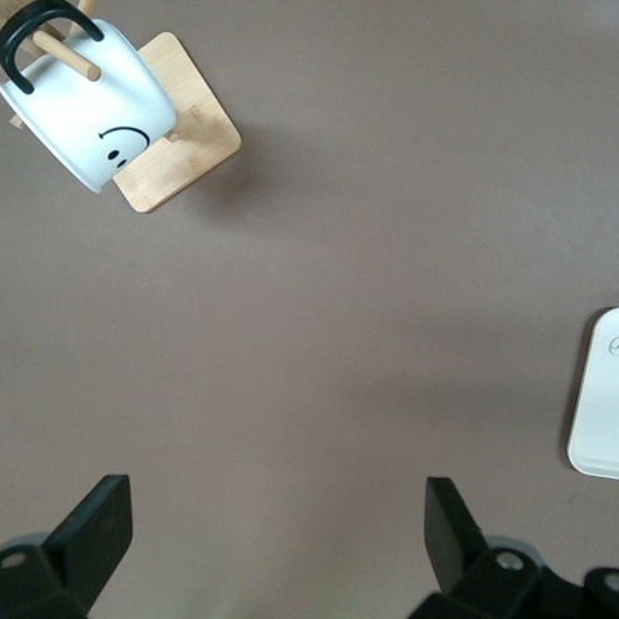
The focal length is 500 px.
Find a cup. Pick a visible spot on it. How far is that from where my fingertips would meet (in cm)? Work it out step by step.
Where the fingertips would meet: pixel (278, 504), depth ~ 16.4 cm
Cup: pixel (97, 125), depth ~ 33.5 cm
Forward = object depth - fingertip depth = 33.5 - 16.4 = 17.1 cm
Right of the fingertips ~ -13.3 cm
Down from the fingertips ~ -19.0 cm
Total distance = sqrt(forward**2 + right**2 + down**2) = sqrt(17.1**2 + (-13.3)**2 + (-19.0)**2) = 28.8 cm
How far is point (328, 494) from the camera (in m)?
0.668
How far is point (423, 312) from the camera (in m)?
0.633
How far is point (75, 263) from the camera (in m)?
0.640
